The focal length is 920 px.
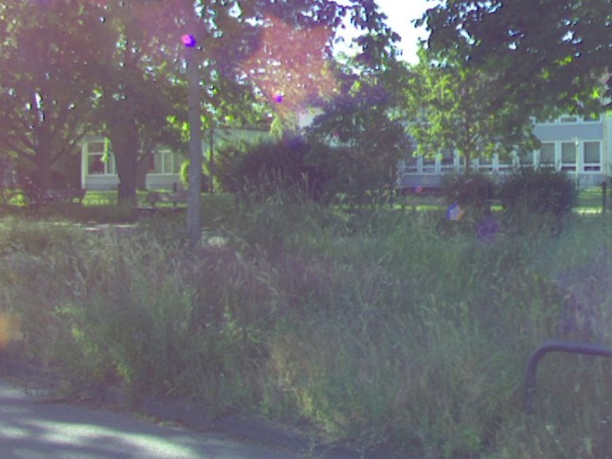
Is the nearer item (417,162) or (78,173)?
(417,162)

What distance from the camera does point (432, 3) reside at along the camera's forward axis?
1605cm

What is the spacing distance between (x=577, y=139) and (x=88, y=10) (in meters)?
61.0

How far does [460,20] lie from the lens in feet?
56.1

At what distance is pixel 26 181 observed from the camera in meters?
31.0

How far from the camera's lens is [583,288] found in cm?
726

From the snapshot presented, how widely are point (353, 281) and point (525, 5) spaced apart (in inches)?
358

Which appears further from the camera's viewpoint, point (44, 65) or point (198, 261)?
point (44, 65)

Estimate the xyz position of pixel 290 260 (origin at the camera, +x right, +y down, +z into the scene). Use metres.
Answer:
(-0.13, 0.27, 8.52)

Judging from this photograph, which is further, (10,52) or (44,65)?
(44,65)

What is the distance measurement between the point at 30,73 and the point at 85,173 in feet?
144

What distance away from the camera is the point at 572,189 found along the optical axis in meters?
17.9

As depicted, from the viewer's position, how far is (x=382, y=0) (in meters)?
11.1

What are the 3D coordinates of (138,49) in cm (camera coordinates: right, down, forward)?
(-461, -486, 2550)

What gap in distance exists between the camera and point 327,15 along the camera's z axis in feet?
32.6

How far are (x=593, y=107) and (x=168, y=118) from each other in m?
11.9

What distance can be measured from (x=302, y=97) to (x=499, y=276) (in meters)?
54.2

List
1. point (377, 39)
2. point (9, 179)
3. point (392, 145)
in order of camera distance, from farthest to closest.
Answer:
point (9, 179), point (392, 145), point (377, 39)

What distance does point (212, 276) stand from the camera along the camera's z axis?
8533 millimetres

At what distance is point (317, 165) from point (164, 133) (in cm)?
946

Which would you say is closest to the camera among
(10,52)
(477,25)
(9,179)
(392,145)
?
(477,25)

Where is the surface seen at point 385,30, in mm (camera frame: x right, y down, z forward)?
(927, -2216, 10398)

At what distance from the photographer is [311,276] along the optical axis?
8.23 m
